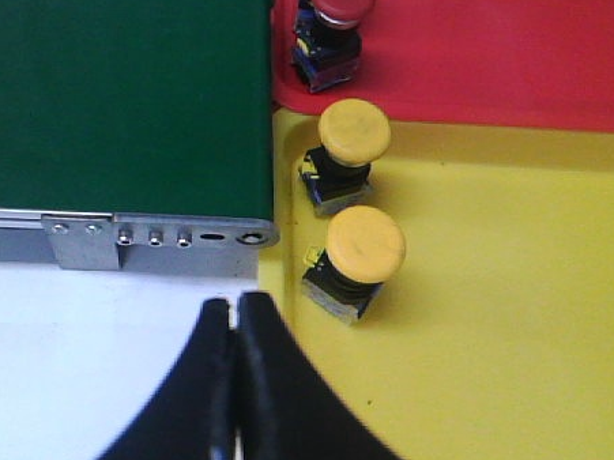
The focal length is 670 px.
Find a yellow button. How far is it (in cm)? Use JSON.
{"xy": [365, 248], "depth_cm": 31.4}
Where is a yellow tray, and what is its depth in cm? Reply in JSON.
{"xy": [507, 364], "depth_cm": 36.6}
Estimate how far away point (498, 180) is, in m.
0.421
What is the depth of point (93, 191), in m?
0.325
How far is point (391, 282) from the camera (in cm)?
38.6
